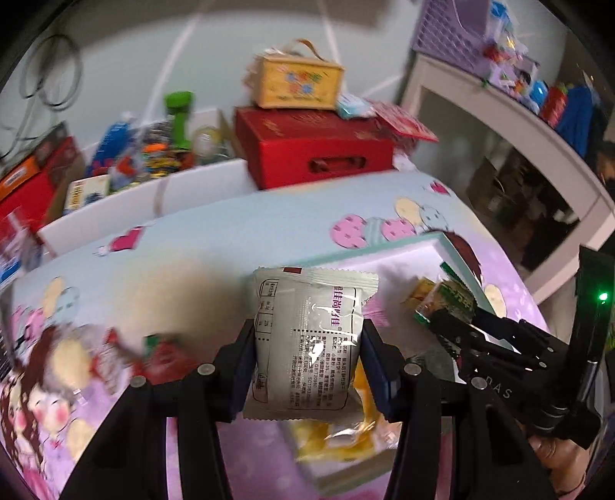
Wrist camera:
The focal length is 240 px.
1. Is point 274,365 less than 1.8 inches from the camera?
No.
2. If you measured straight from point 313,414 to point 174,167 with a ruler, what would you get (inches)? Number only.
18.9
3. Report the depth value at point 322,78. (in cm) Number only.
43.5
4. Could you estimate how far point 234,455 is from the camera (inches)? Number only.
6.0
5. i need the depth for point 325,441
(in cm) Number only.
14.0
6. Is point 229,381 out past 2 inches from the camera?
Yes.
